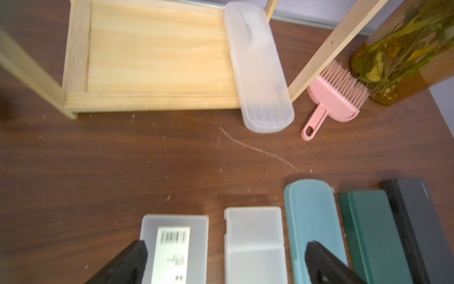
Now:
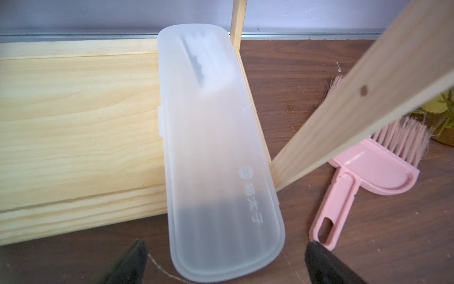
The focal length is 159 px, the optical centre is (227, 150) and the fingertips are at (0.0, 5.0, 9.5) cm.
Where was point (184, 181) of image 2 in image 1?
[246, 90]
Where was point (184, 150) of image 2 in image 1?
[245, 75]
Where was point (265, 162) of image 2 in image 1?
[285, 86]
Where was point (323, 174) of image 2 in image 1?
[310, 107]
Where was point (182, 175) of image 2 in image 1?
[245, 86]
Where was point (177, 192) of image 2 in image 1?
[245, 92]
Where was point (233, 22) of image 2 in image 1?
[268, 5]
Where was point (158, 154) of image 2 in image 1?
[227, 78]
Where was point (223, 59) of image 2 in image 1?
[262, 28]
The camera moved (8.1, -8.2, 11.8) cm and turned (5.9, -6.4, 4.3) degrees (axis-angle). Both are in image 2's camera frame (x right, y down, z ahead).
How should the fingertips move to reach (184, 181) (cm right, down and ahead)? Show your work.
Match in image 1: (246, 90)
Lens distortion: small
With the camera's turn undone = (246, 90) rotated by (-5.9, 6.4, -4.3) degrees = (259, 105)
Disparity in y = 105 - 181 = -76 px
Pixels from centre = 105 - 150 = -45 px
Depth = (focal length * move down - pixels from centre * move ahead) / disparity = (159 * (-8.2) - (-45) * 11.8) / (-76) = (-1303.8 - (-531)) / (-76) = -772.8 / (-76) = 10.2 cm
Right of the camera ≈ -2.7 cm
Down from the camera ≈ 1.8 cm
From the fingertips = (right, down, depth) - fingertips = (-2.7, 1.8, 10.2) - (0.0, 5.0, 9.5) = (-2.7, -3.2, 0.7) cm
If I closed now, would that point be between the fingertips? no
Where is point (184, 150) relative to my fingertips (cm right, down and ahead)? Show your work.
Match in image 1: (245, 75)
Lens distortion: small
With the camera's turn undone = (245, 75) rotated by (-5.9, 6.4, -4.3) degrees = (257, 91)
Disparity in x = 257 - 184 = 73 px
Pixels from centre = 257 - 227 = 30 px
Depth = (focal length * move right - pixels from centre * move ahead) / disparity = (159 * 8.1 - 30 * 11.8) / 73 = (1287.9 - 354) / 73 = 933.9 / 73 = 12.8 cm
Right of the camera = (x - centre x) * depth / focal length = (184 - 227) * 12.8 / 159 = -3.5 cm
Down from the camera = (y - centre y) * depth / focal length = (150 - 150) * 12.8 / 159 = 0.0 cm
From the fingertips = (right, down, depth) - fingertips = (-3.5, 0.0, 12.8) - (0.0, 5.0, 9.5) = (-3.5, -5.0, 3.3) cm
If I closed now, would that point be between the fingertips? no
